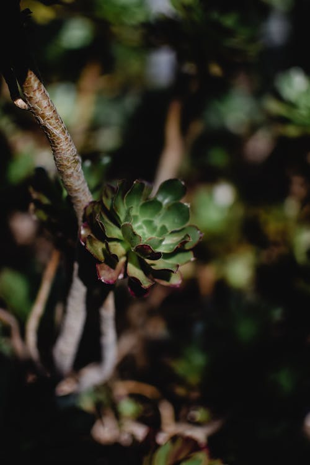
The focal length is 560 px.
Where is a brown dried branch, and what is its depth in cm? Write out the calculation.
Pixel: (40, 305)
Opposite edges: (30, 355), (55, 248)
Size in the image = √((55 - 30)² + (355 - 248)²) = 110 px
Real size ≈ 10.7 cm
Distance = focal length × real size / size in the image = 560 × 10.7 / 110 = 54.5 cm
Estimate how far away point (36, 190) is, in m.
0.464
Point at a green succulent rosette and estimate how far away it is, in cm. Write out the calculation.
Pixel: (139, 234)
Opposite edges: (80, 235), (201, 234)
Size in the image = √((201 - 80)² + (235 - 234)²) = 121 px
Real size ≈ 8.9 cm
Distance = focal length × real size / size in the image = 560 × 8.9 / 121 = 41.2 cm
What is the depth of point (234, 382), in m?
0.636
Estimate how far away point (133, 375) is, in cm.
70.6
